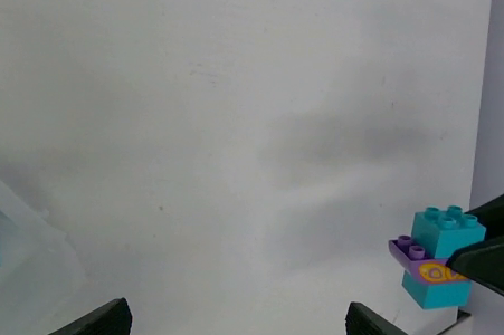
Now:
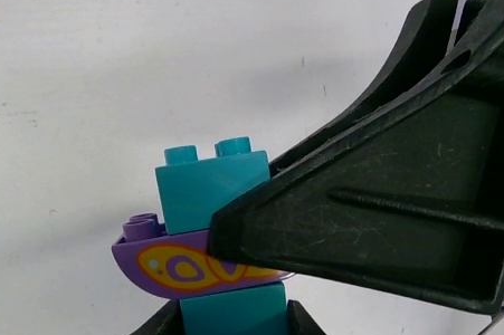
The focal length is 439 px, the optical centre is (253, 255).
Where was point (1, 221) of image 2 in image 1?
[179, 153]
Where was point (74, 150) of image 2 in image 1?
[233, 111]
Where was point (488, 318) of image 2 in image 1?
[455, 318]
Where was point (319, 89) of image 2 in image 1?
[389, 104]
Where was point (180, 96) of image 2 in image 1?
[304, 87]
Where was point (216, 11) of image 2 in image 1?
[340, 26]
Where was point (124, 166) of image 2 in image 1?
[260, 132]
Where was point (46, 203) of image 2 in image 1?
[208, 147]
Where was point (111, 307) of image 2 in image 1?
[228, 238]
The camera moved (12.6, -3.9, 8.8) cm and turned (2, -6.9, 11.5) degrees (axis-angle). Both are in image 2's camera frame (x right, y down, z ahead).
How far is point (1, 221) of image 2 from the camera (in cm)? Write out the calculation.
In image 1: (179, 153)
Lens distortion: small
Corrected for the turn = (179, 153) rotated by (-2, 6.9, -11.5) degrees = (216, 182)
Shift in x = 216 - 1 = 215 px
Pixels from centre = 216 - 253 = -37 px
Depth = (focal length * move right - pixels from centre * move ahead) / shift = (439 * 12.6 - (-37) * 8.8) / 215 = (5531.4 - (-325.6)) / 215 = 5857 / 215 = 27.2 cm
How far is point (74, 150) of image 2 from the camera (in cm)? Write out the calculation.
In image 1: (233, 111)
Lens distortion: small
Corrected for the turn = (233, 111) rotated by (-2, 6.9, -11.5) degrees = (259, 129)
Shift in x = 259 - 74 = 185 px
Pixels from centre = 259 - 253 = 6 px
Depth = (focal length * move right - pixels from centre * move ahead) / shift = (439 * 12.6 - 6 * 8.8) / 185 = (5531.4 - 52.8) / 185 = 5478.6 / 185 = 29.6 cm
